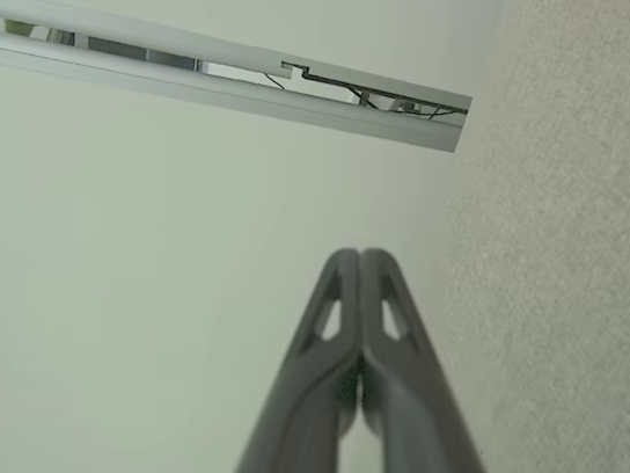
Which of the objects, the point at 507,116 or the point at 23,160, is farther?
the point at 23,160

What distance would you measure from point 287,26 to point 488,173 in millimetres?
437

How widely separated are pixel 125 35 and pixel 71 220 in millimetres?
272

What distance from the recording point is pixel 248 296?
86.9 centimetres

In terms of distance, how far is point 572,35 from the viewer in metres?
0.26

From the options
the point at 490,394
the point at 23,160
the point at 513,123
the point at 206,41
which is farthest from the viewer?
the point at 23,160

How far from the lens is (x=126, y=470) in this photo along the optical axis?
3.433ft

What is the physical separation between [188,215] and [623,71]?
2.180ft

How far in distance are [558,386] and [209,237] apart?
65.6 cm

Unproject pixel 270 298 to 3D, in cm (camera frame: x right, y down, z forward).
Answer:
(-6.6, 9.4, 87.1)

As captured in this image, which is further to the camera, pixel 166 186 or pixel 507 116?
pixel 166 186

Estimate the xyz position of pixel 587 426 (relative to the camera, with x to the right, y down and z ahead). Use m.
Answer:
(0.100, 0.070, 0.199)

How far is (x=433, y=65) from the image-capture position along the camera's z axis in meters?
0.70

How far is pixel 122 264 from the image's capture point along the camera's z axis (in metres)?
0.85

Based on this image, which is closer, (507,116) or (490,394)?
(490,394)

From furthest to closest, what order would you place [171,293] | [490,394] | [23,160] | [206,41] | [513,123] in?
[171,293], [23,160], [206,41], [513,123], [490,394]

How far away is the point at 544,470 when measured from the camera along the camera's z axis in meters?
0.22

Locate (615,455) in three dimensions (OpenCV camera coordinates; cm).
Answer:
(10.2, 7.4, 18.2)

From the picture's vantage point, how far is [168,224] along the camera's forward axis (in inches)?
32.03

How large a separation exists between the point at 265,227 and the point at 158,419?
416 millimetres

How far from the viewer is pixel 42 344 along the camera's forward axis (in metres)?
0.92

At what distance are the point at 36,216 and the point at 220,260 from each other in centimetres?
25.5

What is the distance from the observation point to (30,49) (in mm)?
711
